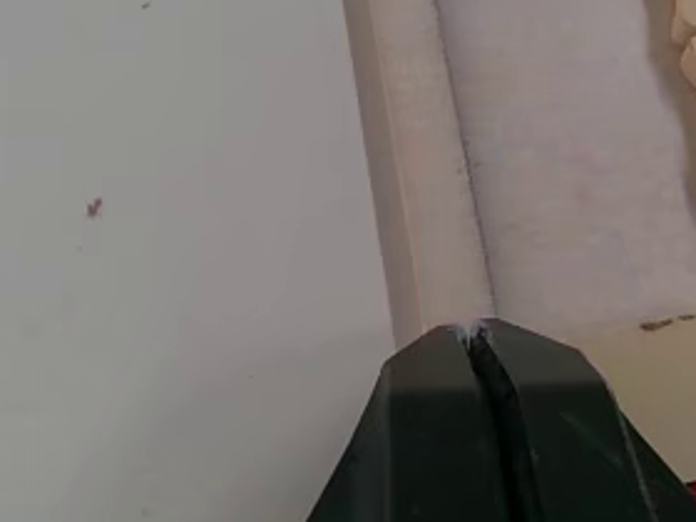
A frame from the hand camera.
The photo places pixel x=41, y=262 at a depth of 11.7 cm.
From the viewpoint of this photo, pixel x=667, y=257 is 10.9 cm away.
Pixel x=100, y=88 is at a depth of 12.4 cm.
